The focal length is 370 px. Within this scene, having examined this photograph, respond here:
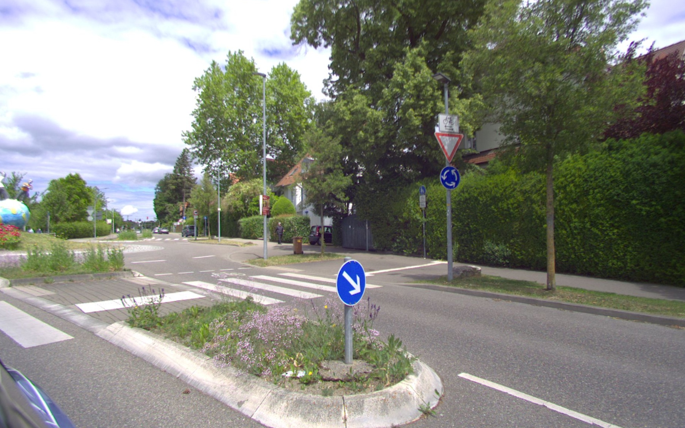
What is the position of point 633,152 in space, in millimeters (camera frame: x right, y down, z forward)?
(7851, -1618, 10196)

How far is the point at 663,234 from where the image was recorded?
30.7 ft

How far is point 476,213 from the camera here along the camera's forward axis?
46.7ft

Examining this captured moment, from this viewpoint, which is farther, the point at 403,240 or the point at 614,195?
the point at 403,240

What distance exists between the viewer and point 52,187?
46336 mm

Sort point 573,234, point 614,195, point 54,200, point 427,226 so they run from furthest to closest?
point 54,200
point 427,226
point 573,234
point 614,195

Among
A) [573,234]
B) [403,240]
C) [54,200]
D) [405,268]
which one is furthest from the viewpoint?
[54,200]

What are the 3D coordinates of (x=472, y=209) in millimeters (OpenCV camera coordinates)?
(5008, -152, 14444)

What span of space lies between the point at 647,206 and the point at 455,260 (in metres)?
6.68

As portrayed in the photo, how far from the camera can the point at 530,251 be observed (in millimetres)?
12356

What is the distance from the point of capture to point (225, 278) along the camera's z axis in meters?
10.7

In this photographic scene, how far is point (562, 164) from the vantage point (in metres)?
8.09

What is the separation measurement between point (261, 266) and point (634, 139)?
495 inches

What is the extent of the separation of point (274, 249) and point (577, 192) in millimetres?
18728

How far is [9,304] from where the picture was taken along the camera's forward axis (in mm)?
6855

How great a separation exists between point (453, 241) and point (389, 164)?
5.66 meters

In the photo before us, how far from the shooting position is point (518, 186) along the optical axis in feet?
42.0

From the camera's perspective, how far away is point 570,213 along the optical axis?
439 inches

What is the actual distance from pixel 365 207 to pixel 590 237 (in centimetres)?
1084

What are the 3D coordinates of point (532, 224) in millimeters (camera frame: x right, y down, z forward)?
(6211, 329, 12266)

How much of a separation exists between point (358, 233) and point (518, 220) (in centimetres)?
1058

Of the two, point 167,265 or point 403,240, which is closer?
point 167,265

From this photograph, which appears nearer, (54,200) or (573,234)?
(573,234)
